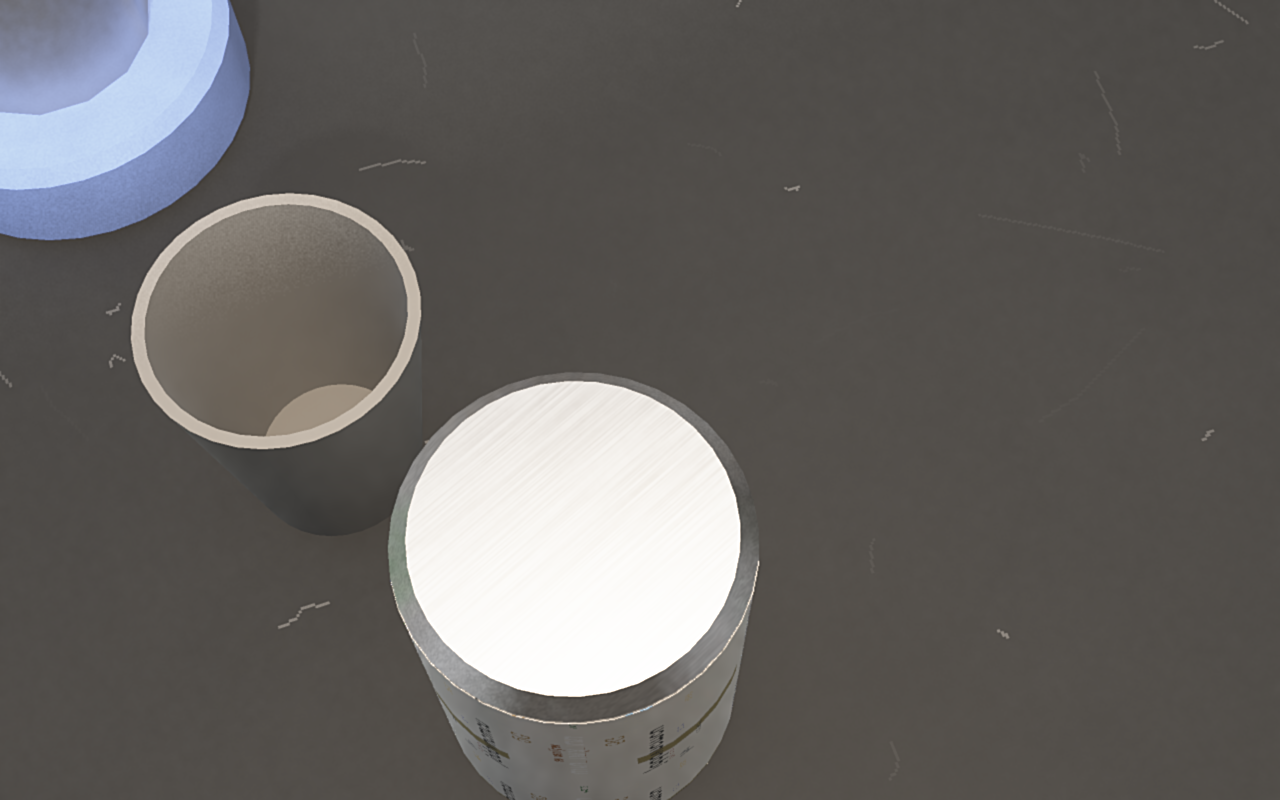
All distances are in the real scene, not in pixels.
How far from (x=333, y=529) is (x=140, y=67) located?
0.476 ft

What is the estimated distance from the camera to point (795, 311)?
465 mm

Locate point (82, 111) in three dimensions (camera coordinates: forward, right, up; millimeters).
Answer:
(454, -156, 81)

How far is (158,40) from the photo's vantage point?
46.4 cm

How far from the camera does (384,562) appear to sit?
0.43m

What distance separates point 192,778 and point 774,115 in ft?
0.83

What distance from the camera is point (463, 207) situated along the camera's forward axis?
0.48m

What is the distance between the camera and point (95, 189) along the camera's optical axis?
45.4cm

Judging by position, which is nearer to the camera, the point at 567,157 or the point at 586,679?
the point at 586,679

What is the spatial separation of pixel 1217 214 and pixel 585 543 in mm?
255

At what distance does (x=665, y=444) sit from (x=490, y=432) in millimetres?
36

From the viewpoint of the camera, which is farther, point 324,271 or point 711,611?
point 324,271

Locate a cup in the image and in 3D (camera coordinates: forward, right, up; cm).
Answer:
(290, 355), at (43.5, -9.4, 1.2)

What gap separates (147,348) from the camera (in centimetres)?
37.0

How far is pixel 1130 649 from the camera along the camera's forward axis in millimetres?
422

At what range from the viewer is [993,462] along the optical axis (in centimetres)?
44.5

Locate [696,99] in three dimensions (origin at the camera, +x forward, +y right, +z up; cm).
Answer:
(49.7, 1.7, 9.2)

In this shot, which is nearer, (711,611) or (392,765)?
(711,611)
